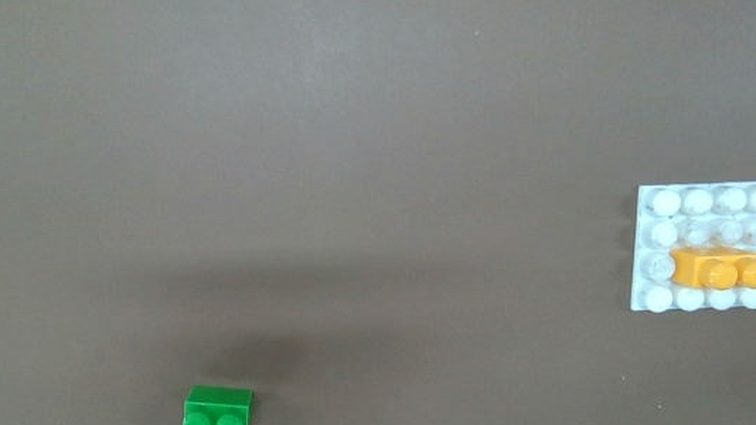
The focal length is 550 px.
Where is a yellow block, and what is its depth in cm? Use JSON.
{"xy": [704, 268], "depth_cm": 51.3}
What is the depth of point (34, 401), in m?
0.572
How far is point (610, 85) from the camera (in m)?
0.517
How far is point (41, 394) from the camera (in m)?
0.570
